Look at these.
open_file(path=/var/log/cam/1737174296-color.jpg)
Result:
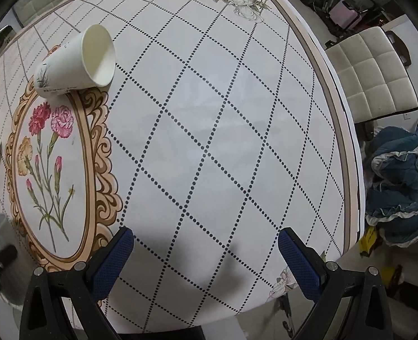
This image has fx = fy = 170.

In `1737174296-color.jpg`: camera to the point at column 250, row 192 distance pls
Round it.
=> approx. 7 inches
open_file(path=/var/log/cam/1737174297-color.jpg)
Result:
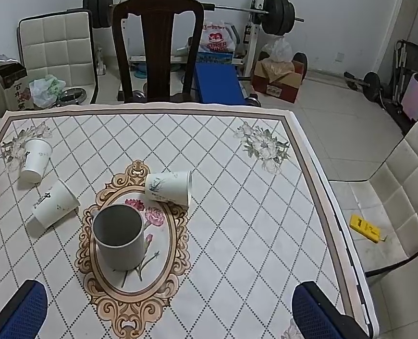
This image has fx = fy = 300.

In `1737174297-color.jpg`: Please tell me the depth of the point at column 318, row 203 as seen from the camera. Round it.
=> approx. 26 inches
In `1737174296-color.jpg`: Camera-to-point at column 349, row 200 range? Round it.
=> approx. 8 inches
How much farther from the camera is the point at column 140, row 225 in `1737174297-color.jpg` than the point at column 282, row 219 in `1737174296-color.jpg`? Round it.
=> 11 inches
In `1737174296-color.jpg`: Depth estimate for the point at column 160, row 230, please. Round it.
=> approx. 6 inches
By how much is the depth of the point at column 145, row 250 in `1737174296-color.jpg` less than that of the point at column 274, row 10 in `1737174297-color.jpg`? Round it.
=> 67 inches
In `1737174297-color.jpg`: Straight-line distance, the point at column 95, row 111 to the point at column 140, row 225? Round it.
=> approx. 18 inches
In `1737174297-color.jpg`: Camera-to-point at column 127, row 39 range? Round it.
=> approx. 87 inches
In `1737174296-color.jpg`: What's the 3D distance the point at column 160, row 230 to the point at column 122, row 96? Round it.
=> approx. 6 inches
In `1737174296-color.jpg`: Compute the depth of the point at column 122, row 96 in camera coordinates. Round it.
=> approx. 6 inches
